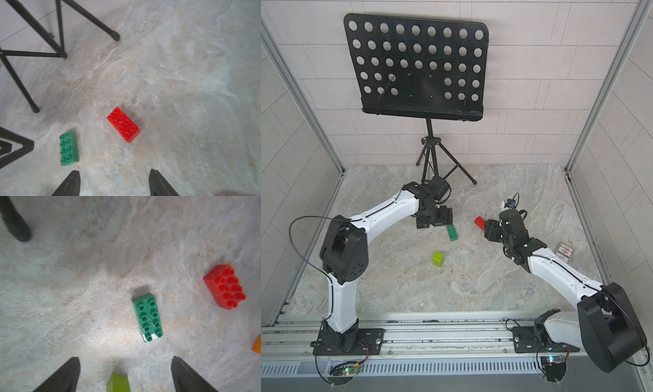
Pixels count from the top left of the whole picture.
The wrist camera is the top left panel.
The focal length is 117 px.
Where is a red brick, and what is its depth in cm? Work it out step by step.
Pixel: (124, 124)
Edges: (111, 112), (135, 137)
Size in the image = √((135 - 111)² + (137 - 112)²) = 35 px
True size ≈ 6.5 cm
Distance = focal length · true size / size in the image = 117 · 6.5 / 35 = 21.7 cm
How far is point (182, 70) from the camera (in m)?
0.23
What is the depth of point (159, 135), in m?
0.21
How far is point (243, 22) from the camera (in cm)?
21.7
